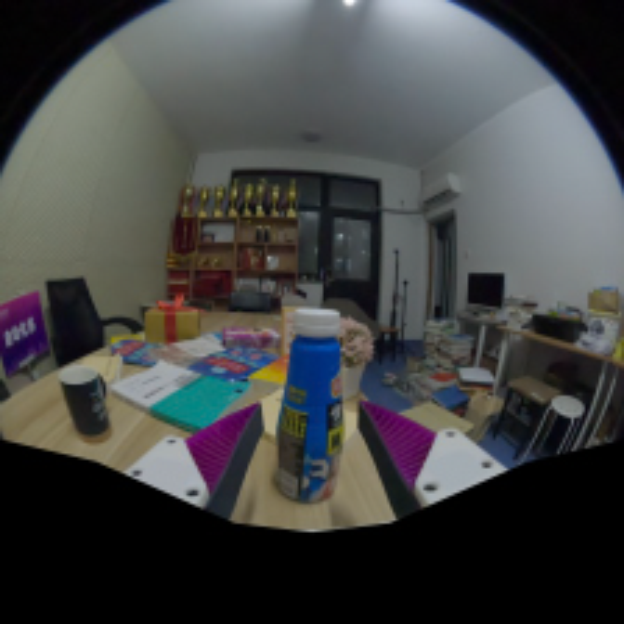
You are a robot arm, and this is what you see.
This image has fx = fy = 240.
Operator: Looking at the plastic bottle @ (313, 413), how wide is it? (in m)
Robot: Measured across, the plastic bottle @ (313, 413) comes to 0.049 m.
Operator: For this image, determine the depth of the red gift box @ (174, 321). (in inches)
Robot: Relative to the camera, the red gift box @ (174, 321) sits at a depth of 28.1 in.
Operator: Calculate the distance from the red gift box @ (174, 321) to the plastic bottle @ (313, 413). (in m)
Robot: The 3D distance between the red gift box @ (174, 321) and the plastic bottle @ (313, 413) comes to 0.703 m.
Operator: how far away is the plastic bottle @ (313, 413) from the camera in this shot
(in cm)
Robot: Measured from the camera, the plastic bottle @ (313, 413) is 18.6 cm away.
